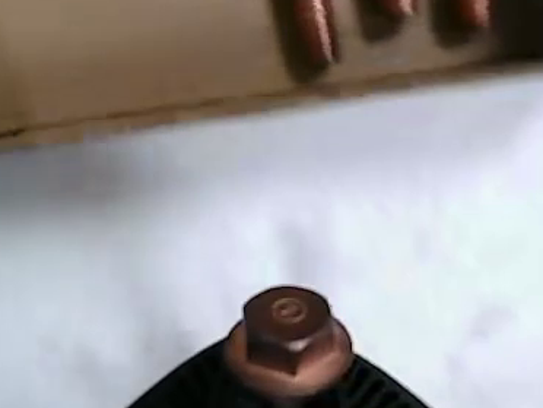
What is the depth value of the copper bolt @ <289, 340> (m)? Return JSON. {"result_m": 0.111}
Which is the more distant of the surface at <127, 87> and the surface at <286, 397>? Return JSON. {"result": "surface at <127, 87>"}
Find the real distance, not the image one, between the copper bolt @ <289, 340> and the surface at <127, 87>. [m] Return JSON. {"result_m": 0.093}
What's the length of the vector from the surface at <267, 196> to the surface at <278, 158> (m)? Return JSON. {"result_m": 0.011}
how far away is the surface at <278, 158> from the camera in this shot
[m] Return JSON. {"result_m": 0.181}
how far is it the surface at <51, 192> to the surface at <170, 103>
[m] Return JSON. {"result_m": 0.042}
